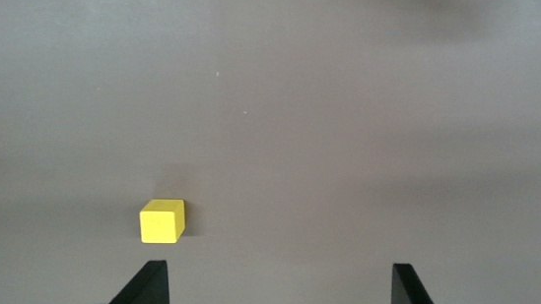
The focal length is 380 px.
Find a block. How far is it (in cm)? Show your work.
Position in the image: (163, 218)
Endpoints: (140, 220), (184, 220)
Apparent size = 184 − 140 = 44 px
Physical size ≈ 6.2 cm
Distance from the camera = focal length × physical size ÷ apparent size = 380 × 6.2 ÷ 44 = 53.5 cm
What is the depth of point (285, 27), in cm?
53.7
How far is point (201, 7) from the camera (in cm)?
52.8
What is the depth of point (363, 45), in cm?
54.6
